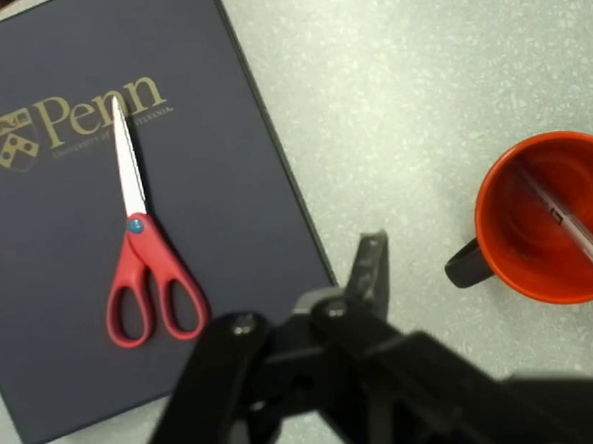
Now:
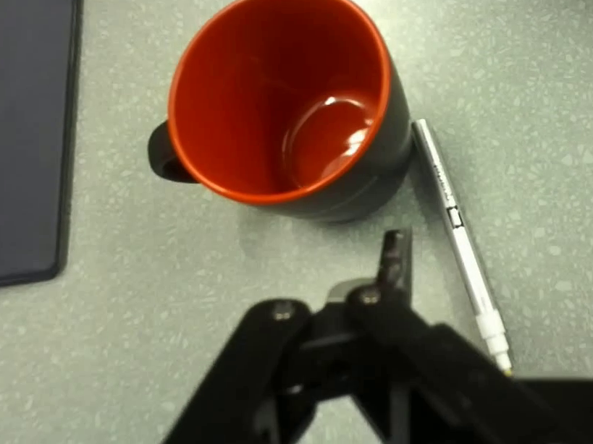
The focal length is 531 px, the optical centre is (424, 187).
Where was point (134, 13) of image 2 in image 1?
[316, 98]
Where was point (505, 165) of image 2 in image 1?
out of view
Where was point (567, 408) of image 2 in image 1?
on the gripper
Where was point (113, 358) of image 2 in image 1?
hidden
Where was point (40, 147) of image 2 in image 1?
[289, 234]
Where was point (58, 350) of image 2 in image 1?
hidden
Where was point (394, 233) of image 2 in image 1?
on the gripper
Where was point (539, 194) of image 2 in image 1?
out of view
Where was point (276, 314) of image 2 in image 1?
on the gripper
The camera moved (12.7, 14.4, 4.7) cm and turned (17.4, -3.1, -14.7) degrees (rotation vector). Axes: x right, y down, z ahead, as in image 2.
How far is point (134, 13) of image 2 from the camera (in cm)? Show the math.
In image 1: (316, 98)
Lens distortion: small
With the camera's turn undone = (316, 98) rotated by (-17.4, 3.1, 14.7) degrees = (352, 238)
Shift in y = 238 - 13 = 225 px
Pixels from centre = 238 - 187 = 51 px
Depth = (focal length * move down - pixels from centre * move ahead) / shift = (531 * 14.4 - 51 * 4.7) / 225 = (7646.4 - 239.7) / 225 = 7406.7 / 225 = 32.9 cm
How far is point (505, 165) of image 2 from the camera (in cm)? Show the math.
In image 1: out of view, so can't triangulate
Depth by eye ~ 26.1 cm
